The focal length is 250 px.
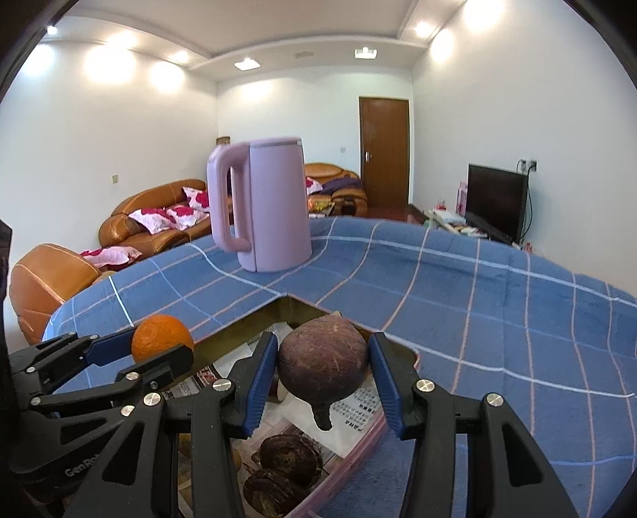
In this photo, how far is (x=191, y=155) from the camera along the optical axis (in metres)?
3.105

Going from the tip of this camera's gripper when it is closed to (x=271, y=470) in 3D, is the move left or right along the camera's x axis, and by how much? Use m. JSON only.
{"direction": "left", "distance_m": 0.028}

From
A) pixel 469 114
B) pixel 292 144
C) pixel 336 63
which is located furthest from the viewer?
pixel 336 63

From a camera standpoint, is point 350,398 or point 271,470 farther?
point 350,398

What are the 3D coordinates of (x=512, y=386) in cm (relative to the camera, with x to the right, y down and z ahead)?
(18.0, 10.5, 15.9)

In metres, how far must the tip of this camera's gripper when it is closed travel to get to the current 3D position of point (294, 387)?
0.034

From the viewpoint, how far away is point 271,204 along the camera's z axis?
13.80 inches

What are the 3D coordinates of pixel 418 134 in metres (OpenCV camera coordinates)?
(1.575, -2.263, 3.274)

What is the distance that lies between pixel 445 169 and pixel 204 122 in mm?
3807

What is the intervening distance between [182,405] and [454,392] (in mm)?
200

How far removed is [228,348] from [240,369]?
0.444 ft

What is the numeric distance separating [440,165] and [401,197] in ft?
4.801

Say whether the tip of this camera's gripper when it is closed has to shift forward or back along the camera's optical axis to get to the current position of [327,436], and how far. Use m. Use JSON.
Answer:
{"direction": "forward", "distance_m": 0.019}

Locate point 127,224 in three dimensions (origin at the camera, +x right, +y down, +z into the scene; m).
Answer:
(-1.804, -0.458, 1.710)

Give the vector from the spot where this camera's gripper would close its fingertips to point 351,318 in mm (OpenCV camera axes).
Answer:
(33, 14, 145)

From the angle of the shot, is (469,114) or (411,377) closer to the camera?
(411,377)

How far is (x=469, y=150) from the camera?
1.827m

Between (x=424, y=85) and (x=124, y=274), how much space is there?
4041 millimetres

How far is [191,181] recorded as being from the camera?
112.34 inches

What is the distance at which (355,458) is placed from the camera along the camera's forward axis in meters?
0.102

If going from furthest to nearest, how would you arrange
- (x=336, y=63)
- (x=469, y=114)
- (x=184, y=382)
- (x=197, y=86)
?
(x=336, y=63) → (x=197, y=86) → (x=469, y=114) → (x=184, y=382)

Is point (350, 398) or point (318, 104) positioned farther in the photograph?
point (318, 104)

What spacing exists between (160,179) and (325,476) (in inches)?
137.79

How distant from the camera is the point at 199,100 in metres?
2.940

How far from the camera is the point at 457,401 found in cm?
6.8

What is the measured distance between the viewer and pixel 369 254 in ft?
1.289

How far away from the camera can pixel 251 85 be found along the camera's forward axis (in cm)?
331.1
